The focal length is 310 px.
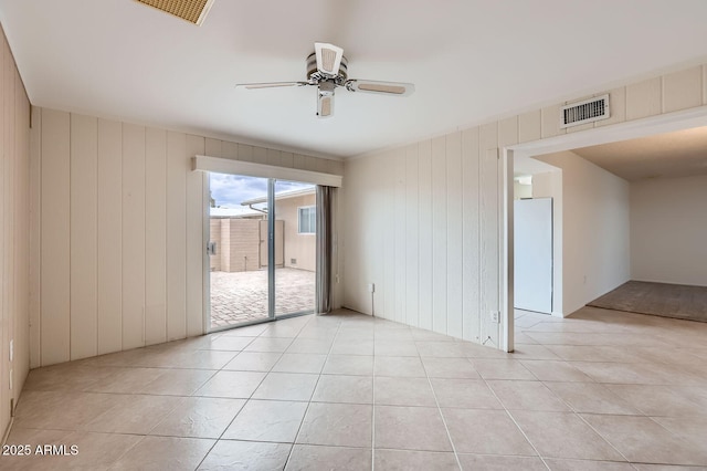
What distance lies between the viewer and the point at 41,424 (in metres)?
1.99

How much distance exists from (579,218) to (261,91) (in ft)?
17.1

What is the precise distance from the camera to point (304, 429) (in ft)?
6.41

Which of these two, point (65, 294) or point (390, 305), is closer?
point (65, 294)

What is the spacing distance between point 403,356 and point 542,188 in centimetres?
388

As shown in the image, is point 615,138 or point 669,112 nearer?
point 669,112

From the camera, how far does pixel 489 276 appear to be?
330cm

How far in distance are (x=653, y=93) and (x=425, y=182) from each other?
214cm

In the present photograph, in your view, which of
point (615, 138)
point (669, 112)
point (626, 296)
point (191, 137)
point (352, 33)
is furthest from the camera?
point (626, 296)

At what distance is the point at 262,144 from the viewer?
4.18m

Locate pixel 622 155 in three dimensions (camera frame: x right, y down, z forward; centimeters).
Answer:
(436, -130, 496)

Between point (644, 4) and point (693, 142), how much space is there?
420 centimetres

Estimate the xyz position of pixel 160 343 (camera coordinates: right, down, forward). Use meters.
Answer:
(-2.17, 1.21, 3.45)

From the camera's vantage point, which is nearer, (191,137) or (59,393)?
(59,393)

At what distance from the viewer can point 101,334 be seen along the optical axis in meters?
3.12

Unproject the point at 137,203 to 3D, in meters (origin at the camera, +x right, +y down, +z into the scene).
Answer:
(-2.33, -0.34, 3.31)

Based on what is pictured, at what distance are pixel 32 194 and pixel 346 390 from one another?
10.8ft

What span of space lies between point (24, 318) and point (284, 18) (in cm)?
318

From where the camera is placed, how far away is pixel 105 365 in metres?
2.88

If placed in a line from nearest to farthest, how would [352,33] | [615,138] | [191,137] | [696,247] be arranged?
[352,33]
[615,138]
[191,137]
[696,247]

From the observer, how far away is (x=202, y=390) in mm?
2430

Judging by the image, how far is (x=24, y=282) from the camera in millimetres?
2559

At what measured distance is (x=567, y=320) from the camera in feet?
14.5
